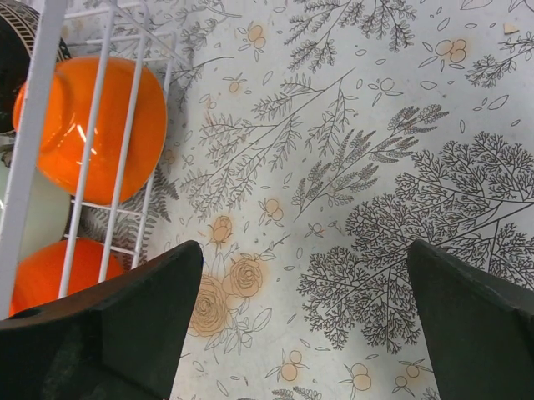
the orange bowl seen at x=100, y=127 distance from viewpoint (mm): 227
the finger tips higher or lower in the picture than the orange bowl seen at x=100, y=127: lower
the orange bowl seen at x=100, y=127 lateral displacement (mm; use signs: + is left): 130
